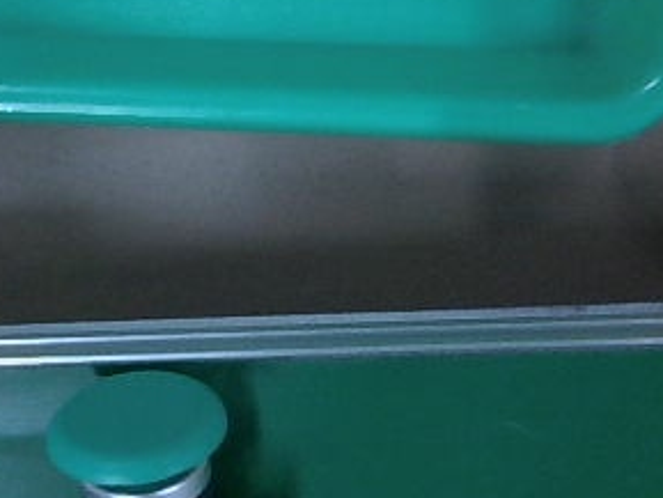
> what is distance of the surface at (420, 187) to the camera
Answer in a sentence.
Along the camera's viewing axis, the surface at (420, 187) is 30.2 centimetres out.
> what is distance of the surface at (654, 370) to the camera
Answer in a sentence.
Along the camera's viewing axis, the surface at (654, 370) is 24.5 centimetres out.
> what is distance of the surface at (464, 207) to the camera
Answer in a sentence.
Along the camera's viewing axis, the surface at (464, 207) is 30.3 centimetres out.
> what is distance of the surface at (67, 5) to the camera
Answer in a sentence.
Along the camera's viewing axis, the surface at (67, 5) is 28.6 centimetres out.
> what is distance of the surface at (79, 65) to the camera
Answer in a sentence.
Along the camera's viewing axis, the surface at (79, 65) is 27.8 centimetres out.
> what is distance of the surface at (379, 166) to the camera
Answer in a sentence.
Along the camera's viewing axis, the surface at (379, 166) is 30.0 centimetres out.
